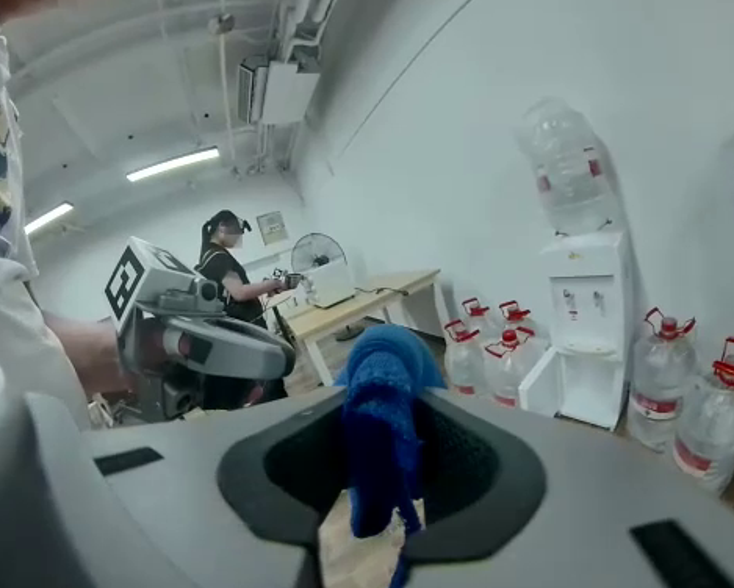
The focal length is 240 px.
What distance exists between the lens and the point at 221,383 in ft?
0.633

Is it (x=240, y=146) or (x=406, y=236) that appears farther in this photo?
(x=240, y=146)

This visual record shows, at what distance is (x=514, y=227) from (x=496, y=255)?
8.42 inches

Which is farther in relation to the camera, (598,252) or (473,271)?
(473,271)

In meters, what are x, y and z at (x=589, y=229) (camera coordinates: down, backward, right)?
(-0.218, -0.619, 0.799)

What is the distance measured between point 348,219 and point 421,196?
1.416m

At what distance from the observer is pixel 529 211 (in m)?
0.974

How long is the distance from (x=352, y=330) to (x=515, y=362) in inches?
101.82

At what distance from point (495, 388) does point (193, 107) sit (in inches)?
164.01

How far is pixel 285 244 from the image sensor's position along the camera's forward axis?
4.409 metres

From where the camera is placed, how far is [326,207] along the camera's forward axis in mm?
3396

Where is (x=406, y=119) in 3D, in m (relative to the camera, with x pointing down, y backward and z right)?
(-1.256, -1.420, 0.263)

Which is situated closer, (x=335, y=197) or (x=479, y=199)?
(x=479, y=199)

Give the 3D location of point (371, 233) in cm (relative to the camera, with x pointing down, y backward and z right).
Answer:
(-64.7, -248.2, 4.5)

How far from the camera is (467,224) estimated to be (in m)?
1.362

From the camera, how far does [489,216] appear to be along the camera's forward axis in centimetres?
120.3

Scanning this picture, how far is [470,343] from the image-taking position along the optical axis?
1088mm

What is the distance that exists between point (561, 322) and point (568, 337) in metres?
0.074

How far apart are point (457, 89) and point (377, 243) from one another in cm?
162.2

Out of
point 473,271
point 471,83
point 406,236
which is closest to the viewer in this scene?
point 471,83

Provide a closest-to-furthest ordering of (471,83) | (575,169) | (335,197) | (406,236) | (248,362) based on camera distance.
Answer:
(248,362) → (575,169) → (471,83) → (406,236) → (335,197)

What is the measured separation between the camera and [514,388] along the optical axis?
90.7cm

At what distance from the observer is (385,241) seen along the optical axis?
90.38 inches
